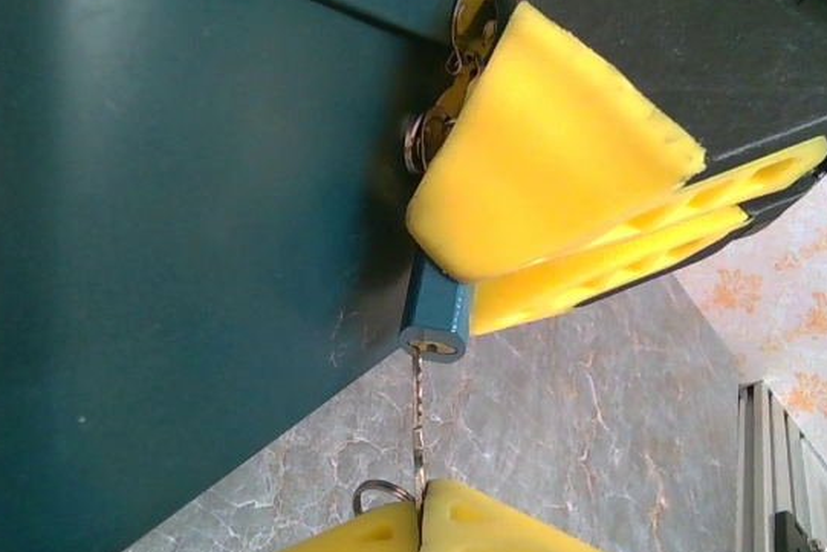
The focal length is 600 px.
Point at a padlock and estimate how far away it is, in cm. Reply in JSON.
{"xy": [436, 323], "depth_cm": 9.4}
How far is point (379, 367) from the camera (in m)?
0.26
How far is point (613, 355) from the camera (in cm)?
43.0
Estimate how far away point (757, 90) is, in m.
0.08
